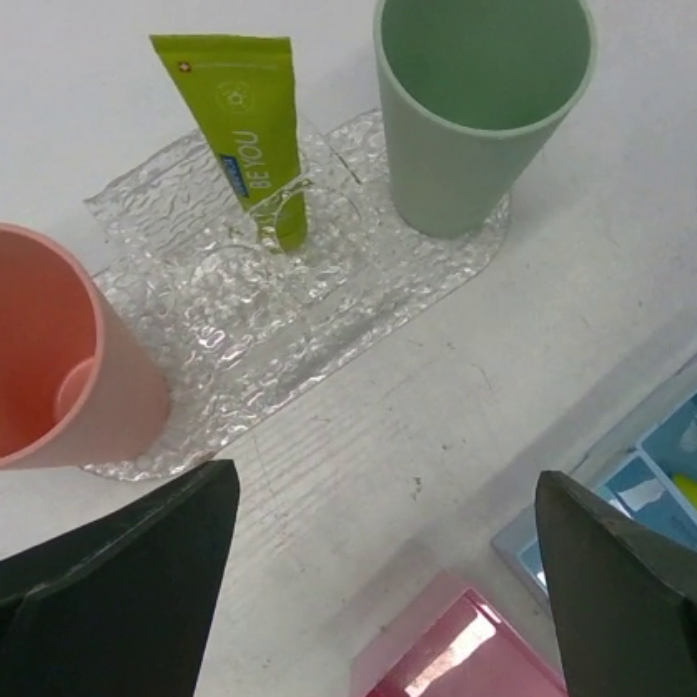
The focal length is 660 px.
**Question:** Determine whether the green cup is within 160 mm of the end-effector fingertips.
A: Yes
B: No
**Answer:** B

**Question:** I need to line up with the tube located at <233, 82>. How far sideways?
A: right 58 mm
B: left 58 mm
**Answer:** B

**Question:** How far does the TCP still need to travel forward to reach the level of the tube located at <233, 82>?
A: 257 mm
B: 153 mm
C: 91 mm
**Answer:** B

